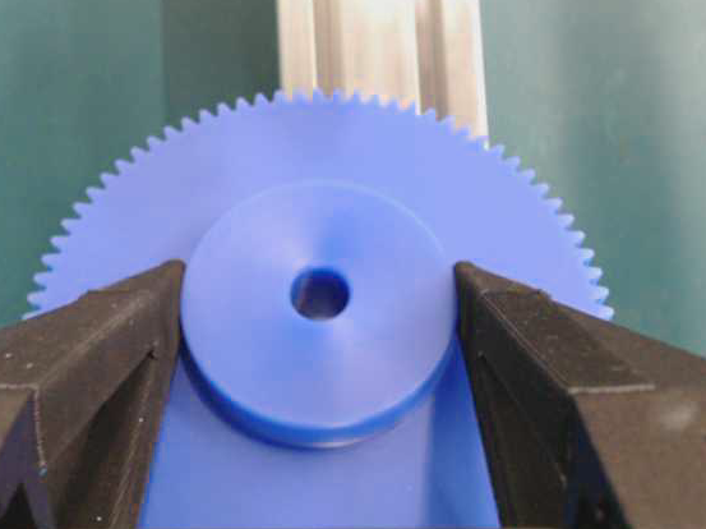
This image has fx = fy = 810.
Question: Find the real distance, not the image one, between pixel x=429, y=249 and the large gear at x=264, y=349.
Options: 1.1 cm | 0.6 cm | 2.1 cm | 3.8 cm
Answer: 3.8 cm

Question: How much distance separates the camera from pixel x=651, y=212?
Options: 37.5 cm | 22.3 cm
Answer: 22.3 cm

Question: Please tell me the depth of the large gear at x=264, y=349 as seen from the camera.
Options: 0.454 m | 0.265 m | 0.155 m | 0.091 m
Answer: 0.155 m

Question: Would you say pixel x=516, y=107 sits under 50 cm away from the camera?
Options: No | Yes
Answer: Yes

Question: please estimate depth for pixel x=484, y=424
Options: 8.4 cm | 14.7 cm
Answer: 14.7 cm

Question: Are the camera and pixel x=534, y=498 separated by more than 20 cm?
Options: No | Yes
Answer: No

